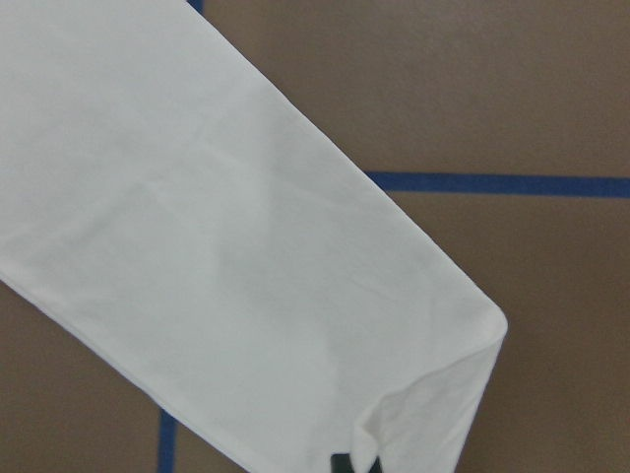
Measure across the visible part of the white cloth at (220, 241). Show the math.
True span ≈ 16.7 cm
Edges: (112, 364), (318, 131)
Apparent span = √((318 - 112)² + (364 - 131)²) = 311 px
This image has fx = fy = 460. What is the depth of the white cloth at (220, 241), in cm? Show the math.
Depth = focal length · true span / apparent span = 460 · 16.7 / 311 = 24.7 cm
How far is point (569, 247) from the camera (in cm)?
22.4
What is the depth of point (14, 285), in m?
0.254
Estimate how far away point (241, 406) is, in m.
0.241
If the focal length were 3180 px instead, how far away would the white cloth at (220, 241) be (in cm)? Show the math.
Depth = focal length · true span / apparent span = 3180 · 16.7 / 311 = 170.8 cm
